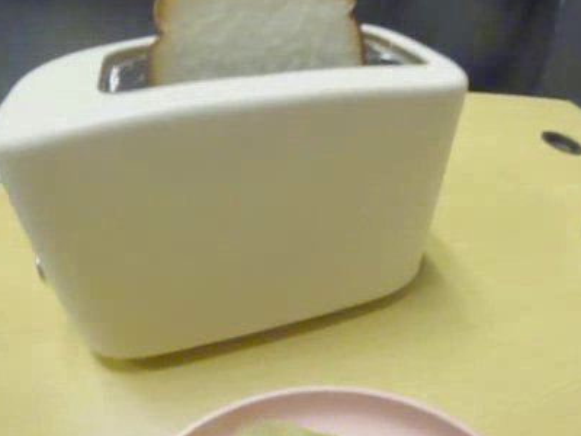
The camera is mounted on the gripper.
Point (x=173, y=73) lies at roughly 21 cm from the camera.
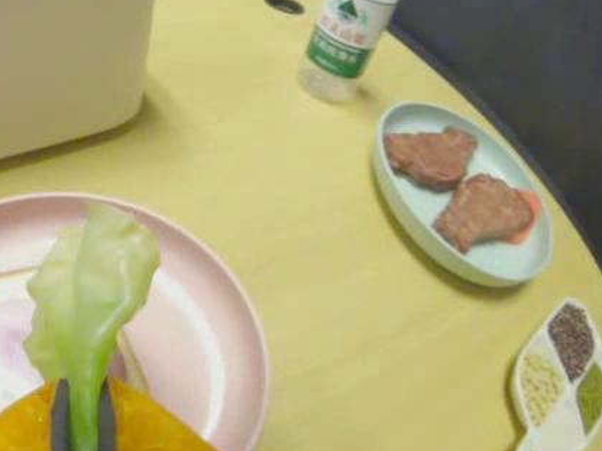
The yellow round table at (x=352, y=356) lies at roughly 29 cm from the camera.
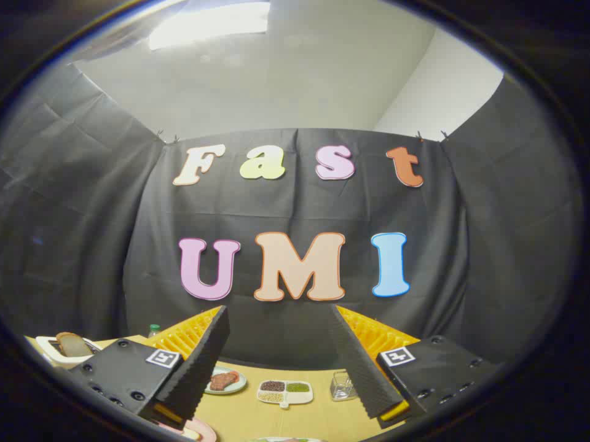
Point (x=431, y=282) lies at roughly 61 cm from the camera.
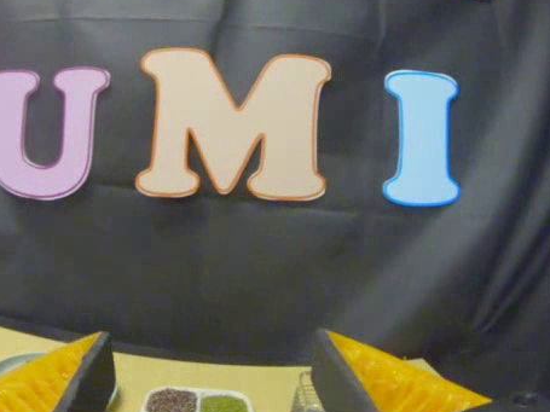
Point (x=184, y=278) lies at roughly 67 cm from the camera.
